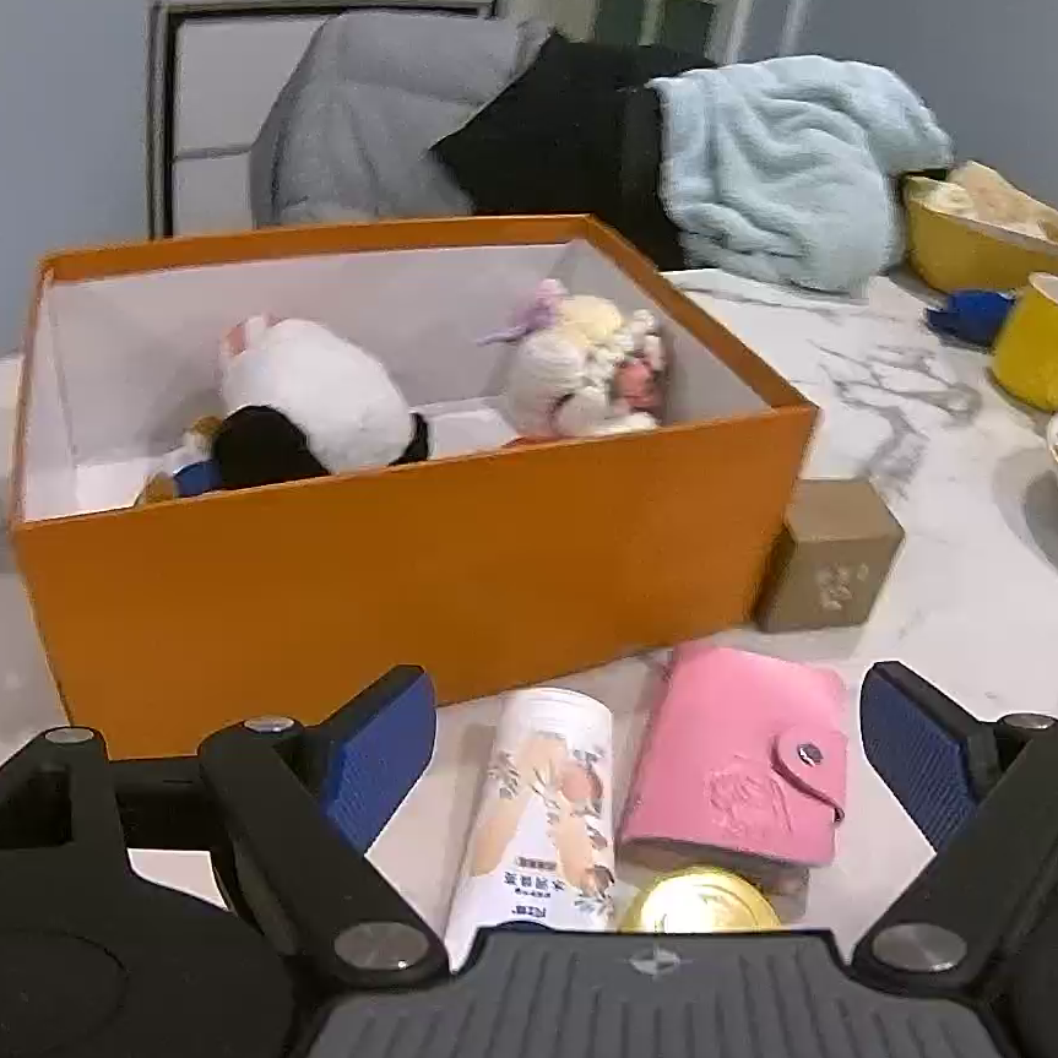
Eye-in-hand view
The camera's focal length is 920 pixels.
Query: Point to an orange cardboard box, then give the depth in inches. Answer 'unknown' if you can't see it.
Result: (x=408, y=548), 11.3 inches
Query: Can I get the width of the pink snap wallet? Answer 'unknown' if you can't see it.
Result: Somewhere near 3.1 inches.
